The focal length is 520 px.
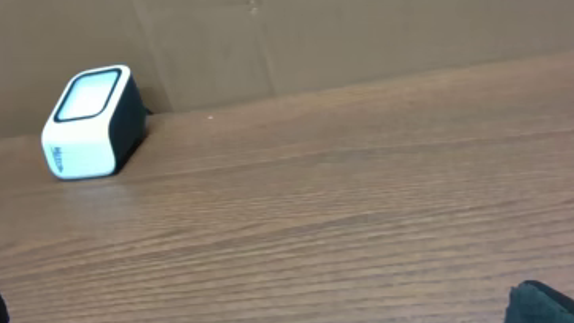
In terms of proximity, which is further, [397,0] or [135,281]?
[397,0]

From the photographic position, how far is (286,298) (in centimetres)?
35.8

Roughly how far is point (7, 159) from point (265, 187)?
42.4cm

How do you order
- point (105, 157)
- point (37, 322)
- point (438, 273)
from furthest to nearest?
point (105, 157)
point (37, 322)
point (438, 273)

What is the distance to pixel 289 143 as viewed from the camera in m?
0.54

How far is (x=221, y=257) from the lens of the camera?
16.20 inches

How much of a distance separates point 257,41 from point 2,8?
14.05 inches

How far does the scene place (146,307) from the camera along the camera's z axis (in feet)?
1.25

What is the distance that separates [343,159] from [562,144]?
18.3cm

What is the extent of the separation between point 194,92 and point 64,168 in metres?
0.19

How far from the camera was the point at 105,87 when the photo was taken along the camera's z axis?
59.4 cm

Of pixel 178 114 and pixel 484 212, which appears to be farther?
pixel 178 114

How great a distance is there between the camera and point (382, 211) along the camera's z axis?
0.41 metres

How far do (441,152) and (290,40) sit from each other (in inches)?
9.70

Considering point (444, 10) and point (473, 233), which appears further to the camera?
point (444, 10)

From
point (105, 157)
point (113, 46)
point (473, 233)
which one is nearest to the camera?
point (473, 233)

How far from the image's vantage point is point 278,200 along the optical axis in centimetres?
46.0

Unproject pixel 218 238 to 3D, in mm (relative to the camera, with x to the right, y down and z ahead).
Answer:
(-58, 63, 432)

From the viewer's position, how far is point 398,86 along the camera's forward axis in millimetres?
598

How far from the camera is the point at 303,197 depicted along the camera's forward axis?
456 millimetres

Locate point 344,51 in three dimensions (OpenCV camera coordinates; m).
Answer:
(0.069, -0.133, 0.614)

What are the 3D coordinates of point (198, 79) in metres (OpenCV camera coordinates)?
(-0.117, -0.108, 0.669)

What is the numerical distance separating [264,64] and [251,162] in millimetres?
167
